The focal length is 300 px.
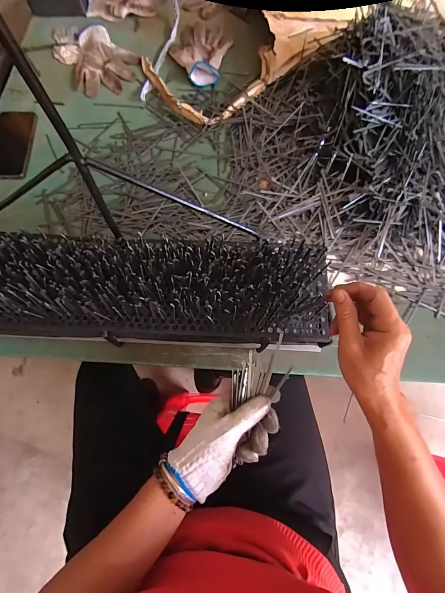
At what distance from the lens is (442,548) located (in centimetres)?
26.8

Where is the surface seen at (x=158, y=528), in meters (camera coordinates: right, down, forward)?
(-0.064, 0.234, 0.299)

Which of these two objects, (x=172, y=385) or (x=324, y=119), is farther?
(x=172, y=385)

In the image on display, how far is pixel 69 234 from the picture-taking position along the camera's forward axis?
540 mm

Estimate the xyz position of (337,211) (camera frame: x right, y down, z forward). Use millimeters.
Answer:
(211, -157, 546)

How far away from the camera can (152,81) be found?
2.172 feet

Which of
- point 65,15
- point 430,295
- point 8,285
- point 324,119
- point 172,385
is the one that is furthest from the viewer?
point 172,385

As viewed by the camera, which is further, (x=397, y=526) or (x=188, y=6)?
(x=188, y=6)

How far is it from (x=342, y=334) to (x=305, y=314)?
108 millimetres

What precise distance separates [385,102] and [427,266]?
306mm

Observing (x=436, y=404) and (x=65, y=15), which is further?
(x=436, y=404)

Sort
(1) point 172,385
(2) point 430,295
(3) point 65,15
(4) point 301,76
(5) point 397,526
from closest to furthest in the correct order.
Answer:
(5) point 397,526 < (2) point 430,295 < (4) point 301,76 < (3) point 65,15 < (1) point 172,385

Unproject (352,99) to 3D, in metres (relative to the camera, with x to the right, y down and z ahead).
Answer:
(0.246, -0.374, 0.563)

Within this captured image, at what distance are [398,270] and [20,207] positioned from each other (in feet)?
2.34

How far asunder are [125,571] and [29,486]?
37.00 inches

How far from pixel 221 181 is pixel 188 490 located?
0.51 m

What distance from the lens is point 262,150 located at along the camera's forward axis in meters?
0.60

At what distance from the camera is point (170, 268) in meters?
0.40

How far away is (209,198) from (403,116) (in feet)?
1.25

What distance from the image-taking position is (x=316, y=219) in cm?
54.5

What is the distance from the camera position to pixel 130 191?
571 millimetres

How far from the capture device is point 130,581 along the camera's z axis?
285mm

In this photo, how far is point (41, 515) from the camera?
0.94m
